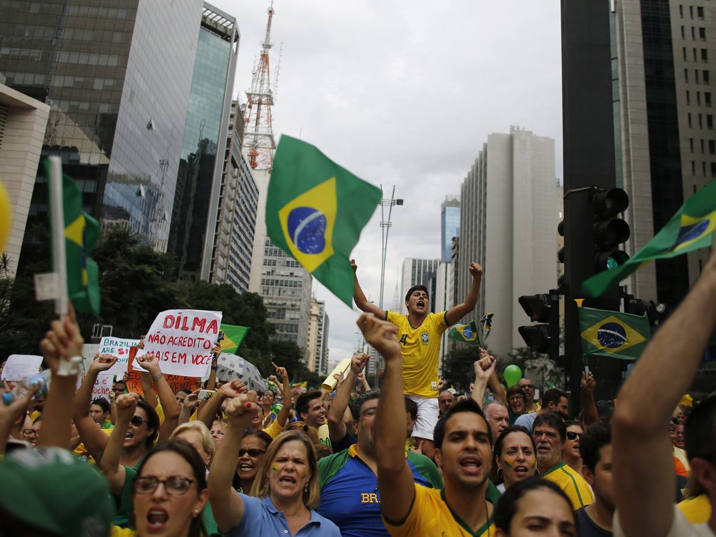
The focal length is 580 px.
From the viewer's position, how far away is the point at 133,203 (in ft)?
197

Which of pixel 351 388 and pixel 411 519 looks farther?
pixel 351 388

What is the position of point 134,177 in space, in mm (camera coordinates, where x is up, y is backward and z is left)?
(9289, -59862, 22771)

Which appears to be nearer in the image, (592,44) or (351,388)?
(351,388)

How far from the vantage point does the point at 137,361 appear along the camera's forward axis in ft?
15.7

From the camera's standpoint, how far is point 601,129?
21.3 feet

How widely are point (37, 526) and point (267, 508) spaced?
86.4 inches

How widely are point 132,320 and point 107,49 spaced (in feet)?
120

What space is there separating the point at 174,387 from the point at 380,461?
25.8 feet

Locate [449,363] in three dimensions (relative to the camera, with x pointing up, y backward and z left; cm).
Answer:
(-1113, -6750, -1081)

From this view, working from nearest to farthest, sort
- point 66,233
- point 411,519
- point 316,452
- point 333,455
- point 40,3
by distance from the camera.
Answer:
point 66,233
point 411,519
point 333,455
point 316,452
point 40,3

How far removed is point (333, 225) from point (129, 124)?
2429 inches

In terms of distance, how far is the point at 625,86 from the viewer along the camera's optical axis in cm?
5774

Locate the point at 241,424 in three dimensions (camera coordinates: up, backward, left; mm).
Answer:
(-822, -3066, 612)

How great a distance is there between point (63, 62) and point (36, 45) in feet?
11.0

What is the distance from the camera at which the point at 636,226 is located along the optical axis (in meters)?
53.3

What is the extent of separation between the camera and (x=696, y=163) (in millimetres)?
56050

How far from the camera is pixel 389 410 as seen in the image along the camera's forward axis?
2572 mm

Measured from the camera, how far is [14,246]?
38997 millimetres

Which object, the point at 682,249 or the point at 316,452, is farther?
the point at 316,452

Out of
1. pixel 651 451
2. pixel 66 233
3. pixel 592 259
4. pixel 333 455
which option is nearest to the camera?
pixel 651 451

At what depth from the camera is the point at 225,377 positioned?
1706 cm

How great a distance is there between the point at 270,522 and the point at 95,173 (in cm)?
5608
